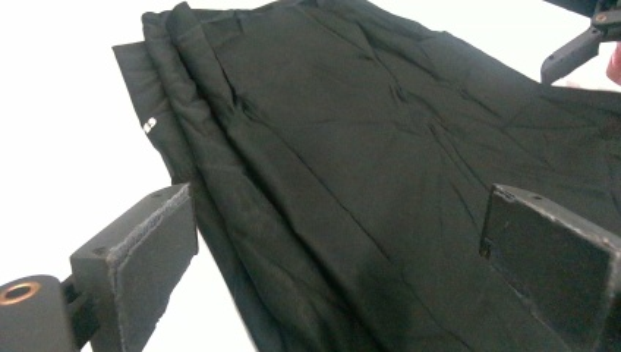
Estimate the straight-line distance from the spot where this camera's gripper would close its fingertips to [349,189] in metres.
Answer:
0.033

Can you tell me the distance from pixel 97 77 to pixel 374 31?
0.181 m

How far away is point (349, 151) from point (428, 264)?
6.3 centimetres

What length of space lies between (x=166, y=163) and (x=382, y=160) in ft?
0.341

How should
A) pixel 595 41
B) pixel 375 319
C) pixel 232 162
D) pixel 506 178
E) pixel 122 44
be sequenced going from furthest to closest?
1. pixel 595 41
2. pixel 122 44
3. pixel 506 178
4. pixel 232 162
5. pixel 375 319

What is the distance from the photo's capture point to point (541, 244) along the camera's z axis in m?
0.072

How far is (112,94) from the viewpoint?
0.564 feet

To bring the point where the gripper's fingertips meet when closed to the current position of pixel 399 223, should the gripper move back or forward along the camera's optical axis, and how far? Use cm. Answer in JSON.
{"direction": "forward", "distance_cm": 2.6}

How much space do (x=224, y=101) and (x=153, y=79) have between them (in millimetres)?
47

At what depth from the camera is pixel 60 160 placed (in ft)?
0.468

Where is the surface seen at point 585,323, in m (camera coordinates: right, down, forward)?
(0.054, 0.029, 0.061)

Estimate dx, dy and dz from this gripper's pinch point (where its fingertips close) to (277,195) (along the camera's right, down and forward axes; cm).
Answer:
(-2.4, 0.2, 2.2)

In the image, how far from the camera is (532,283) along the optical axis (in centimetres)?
7.4

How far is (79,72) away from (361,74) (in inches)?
6.44

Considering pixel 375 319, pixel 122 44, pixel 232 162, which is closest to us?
pixel 375 319

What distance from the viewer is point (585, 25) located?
0.335 metres

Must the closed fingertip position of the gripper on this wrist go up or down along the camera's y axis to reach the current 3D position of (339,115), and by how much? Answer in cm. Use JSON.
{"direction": "up", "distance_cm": 3.9}

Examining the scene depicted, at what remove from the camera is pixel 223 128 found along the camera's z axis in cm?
15.1

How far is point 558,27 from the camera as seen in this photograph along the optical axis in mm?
324

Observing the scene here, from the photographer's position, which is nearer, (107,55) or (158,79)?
(158,79)

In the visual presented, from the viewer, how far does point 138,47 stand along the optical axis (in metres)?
0.186

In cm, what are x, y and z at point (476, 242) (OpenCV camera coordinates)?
(7.5, 3.0, 14.0)

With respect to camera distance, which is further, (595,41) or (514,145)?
(595,41)

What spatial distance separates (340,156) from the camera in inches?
6.12

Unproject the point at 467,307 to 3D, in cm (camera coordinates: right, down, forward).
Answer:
(6.2, 5.2, 12.3)

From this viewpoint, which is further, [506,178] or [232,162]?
[506,178]

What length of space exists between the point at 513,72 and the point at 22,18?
326 millimetres
